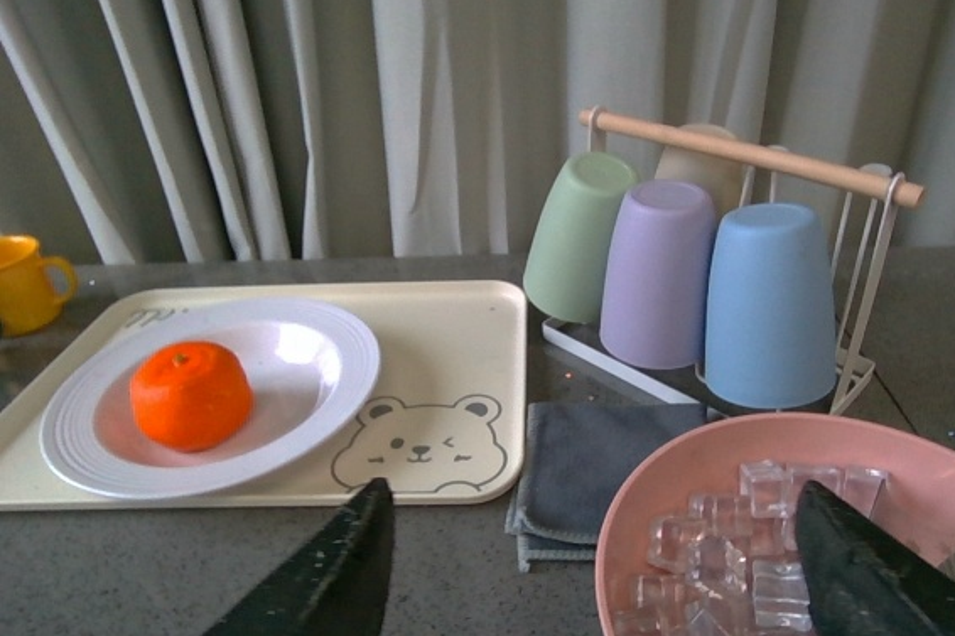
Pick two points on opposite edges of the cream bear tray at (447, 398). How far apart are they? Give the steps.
Real span ≈ 37.5 cm
Opposite edges: (16, 399), (523, 391)
Span in the image = √((523 − 16)² + (399 − 391)²) = 507 px
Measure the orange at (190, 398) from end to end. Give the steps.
Real span ≈ 7.1 cm
Opposite edges: (170, 346), (209, 447)
Span in the image = √((209 − 170)² + (447 − 346)²) = 108 px
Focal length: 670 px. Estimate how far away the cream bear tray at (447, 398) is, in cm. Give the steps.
Distance from the camera = focal length × real span ÷ span in the image = 670 × 37.5 ÷ 507 = 49.6 cm
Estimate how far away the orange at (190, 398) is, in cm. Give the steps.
Distance from the camera = focal length × real span ÷ span in the image = 670 × 7.1 ÷ 108 = 44.0 cm
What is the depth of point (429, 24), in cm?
54.5
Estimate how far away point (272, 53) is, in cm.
58.7
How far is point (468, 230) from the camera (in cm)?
67.9
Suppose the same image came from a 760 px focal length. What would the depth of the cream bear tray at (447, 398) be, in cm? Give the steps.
Distance from the camera = focal length × real span ÷ span in the image = 760 × 37.5 ÷ 507 = 56.2 cm
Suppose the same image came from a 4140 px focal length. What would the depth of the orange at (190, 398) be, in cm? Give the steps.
Distance from the camera = focal length × real span ÷ span in the image = 4140 × 7.1 ÷ 108 = 272.2 cm
